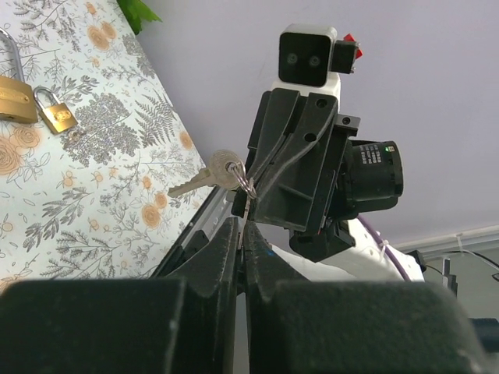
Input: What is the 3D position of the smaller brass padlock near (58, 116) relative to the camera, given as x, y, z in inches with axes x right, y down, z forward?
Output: [-9.1, -3.6, 14.8]
